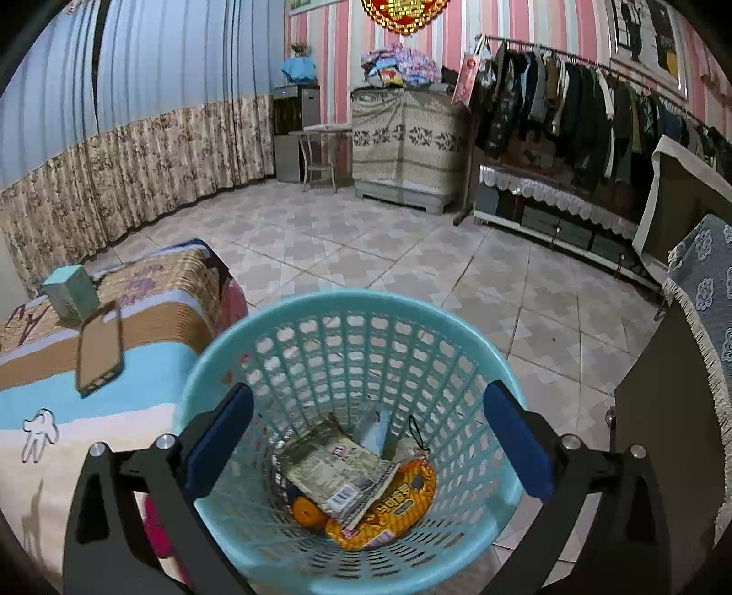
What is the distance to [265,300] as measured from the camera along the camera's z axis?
3.557 ft

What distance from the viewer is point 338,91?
2.149m

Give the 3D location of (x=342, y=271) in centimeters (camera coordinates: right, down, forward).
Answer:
(-10.8, -13.1, 126.6)

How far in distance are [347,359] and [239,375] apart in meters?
0.121

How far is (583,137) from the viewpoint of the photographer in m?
1.006

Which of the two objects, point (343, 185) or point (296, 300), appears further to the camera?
point (343, 185)

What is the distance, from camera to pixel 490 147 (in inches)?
53.31

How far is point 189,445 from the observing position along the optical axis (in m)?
0.062

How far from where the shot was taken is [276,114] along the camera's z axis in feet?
7.550

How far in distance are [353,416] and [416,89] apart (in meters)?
1.873

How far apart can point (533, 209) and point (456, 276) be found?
0.861 m

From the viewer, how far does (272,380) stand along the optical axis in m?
0.266

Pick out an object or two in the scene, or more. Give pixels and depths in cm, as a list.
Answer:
- crumpled grey wrapper (339,476): 26.4 cm
- turquoise perforated basket (320,329): 27.5 cm
- orange snack packet (398,504): 25.0 cm

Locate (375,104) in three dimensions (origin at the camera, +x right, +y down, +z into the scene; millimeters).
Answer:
(59, -1365, 1625)

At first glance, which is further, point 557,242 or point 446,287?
point 557,242

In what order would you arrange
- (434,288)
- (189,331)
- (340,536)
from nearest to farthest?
1. (340,536)
2. (189,331)
3. (434,288)

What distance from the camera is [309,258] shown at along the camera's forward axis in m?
1.355

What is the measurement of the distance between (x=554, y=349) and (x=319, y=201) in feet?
6.133
